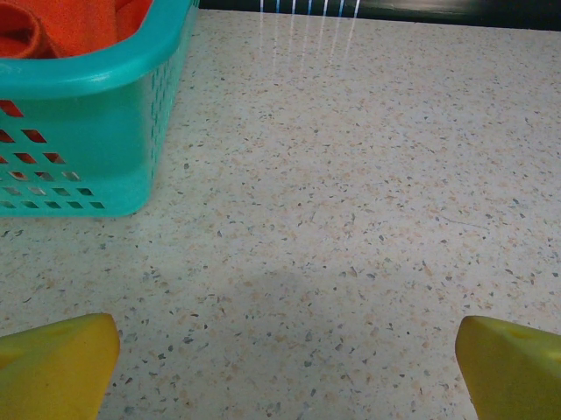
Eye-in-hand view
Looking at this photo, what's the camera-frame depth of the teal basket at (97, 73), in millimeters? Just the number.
89
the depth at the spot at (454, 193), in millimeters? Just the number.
216
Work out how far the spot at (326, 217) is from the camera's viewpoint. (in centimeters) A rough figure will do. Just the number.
20
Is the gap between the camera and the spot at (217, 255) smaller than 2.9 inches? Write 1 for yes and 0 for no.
0
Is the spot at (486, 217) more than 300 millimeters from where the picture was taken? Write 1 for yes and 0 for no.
0
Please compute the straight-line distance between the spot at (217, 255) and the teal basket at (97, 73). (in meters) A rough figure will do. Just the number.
0.11
